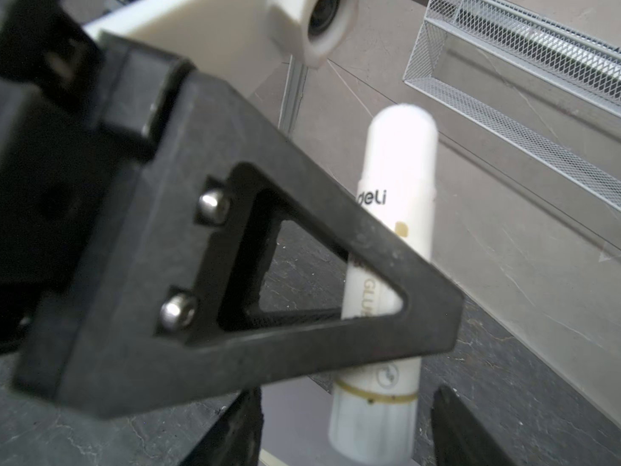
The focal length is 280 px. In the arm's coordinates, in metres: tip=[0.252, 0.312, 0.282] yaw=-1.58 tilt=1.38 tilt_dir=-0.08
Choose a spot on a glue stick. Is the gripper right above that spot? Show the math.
Glue stick: pixel (399, 168)
Spot straight below the gripper: (345, 397)
Offset right in the picture ≈ -0.005 m (as if seen from straight overhead; perspective puts the point's pixel right of the landing spot)
Offset up in the picture ≈ 0.033 m
Picture right, in the arm's axes = (cos(yaw), sin(yaw)) = (cos(-1.58), sin(-1.58)) = (-0.009, -1.000)
Picture up, in the arm's axes = (-sin(yaw), cos(yaw)) = (1.000, -0.009)
Move = offset right × picture right + offset up × picture up = -0.005 × (-0.009, -1.000) + 0.033 × (1.000, -0.009) = (0.033, 0.005) m
New position = tip + move = (0.252, 0.312) + (0.033, 0.005) = (0.285, 0.317) m
Length of the move = √(0.033² + 0.005²) = 0.033 m
Lined up (within 0.02 m)? 0.033 ≥ 0.02, so no
